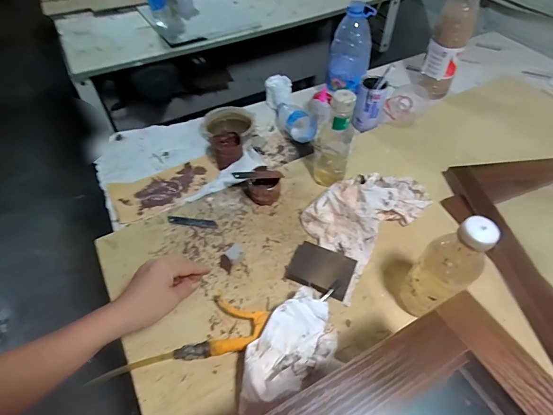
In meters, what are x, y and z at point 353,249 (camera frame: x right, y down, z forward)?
(0.141, 0.076, 0.612)

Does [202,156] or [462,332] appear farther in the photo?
[202,156]

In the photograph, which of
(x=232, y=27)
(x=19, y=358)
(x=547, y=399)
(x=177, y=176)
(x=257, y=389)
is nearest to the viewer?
(x=547, y=399)

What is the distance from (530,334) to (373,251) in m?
0.259

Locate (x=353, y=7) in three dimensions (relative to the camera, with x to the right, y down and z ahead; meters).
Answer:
(0.175, -0.451, 0.761)

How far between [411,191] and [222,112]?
50.6 cm

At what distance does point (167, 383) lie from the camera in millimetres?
479

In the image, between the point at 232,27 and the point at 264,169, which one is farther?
the point at 232,27

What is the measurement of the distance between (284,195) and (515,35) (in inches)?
43.22

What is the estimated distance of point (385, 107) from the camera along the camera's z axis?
901 mm

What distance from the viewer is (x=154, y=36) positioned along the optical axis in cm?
113.3

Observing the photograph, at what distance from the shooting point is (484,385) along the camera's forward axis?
31.4 centimetres

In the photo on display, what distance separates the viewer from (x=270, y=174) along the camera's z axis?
0.666 meters

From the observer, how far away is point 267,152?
80.6cm

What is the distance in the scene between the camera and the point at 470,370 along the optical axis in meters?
0.320

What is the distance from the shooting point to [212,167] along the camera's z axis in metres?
0.775

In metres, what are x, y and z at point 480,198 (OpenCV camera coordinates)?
(0.386, -0.017, 0.637)

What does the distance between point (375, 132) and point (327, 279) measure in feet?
1.484

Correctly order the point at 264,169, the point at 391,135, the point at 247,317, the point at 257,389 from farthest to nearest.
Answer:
the point at 391,135
the point at 264,169
the point at 247,317
the point at 257,389

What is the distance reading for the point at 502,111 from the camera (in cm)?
92.0

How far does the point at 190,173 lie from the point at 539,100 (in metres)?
0.967

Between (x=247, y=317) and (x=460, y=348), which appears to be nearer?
(x=460, y=348)

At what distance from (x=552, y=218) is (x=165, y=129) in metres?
0.861
